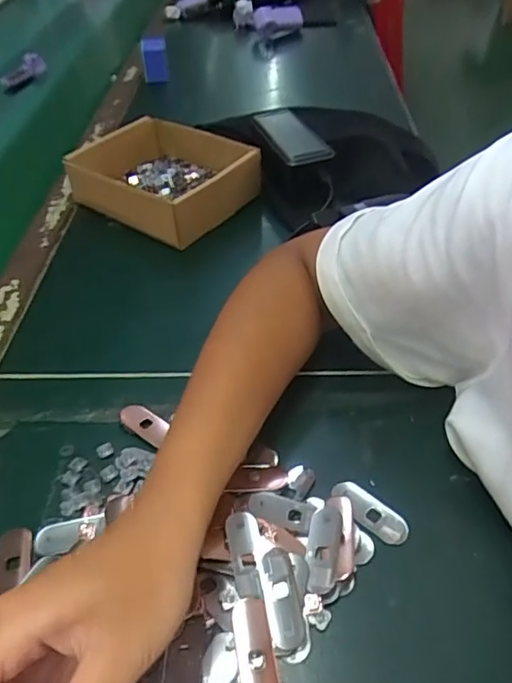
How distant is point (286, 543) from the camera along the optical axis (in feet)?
1.010

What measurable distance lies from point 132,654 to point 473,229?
23.4 cm

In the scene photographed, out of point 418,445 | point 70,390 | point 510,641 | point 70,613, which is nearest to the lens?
point 70,613

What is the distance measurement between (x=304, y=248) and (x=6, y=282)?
0.947 ft

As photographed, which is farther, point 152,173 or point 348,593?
point 152,173

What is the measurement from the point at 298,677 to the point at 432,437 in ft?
0.551

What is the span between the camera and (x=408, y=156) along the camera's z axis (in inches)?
22.89

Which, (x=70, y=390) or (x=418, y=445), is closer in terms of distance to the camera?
(x=418, y=445)

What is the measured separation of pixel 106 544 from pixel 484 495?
0.223 m

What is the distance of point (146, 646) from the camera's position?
0.675ft

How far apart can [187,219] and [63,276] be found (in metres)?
0.127

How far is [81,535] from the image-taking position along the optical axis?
1.039 ft

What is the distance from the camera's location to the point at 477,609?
0.929ft

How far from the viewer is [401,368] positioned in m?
0.379

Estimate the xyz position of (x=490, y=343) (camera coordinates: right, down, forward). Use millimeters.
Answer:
(129, 1, 298)

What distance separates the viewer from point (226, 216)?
0.564m

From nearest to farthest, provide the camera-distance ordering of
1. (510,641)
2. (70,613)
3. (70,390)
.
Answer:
(70,613) < (510,641) < (70,390)

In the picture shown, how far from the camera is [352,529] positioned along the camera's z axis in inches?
12.44

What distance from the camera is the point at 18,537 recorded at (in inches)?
12.65

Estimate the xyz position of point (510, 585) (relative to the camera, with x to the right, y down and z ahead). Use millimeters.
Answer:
(136, 130, 289)

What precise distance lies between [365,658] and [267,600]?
55 mm

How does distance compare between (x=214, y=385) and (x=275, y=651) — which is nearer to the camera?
(x=275, y=651)

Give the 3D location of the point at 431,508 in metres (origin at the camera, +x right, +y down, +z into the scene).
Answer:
(0.105, 0.100, 0.325)
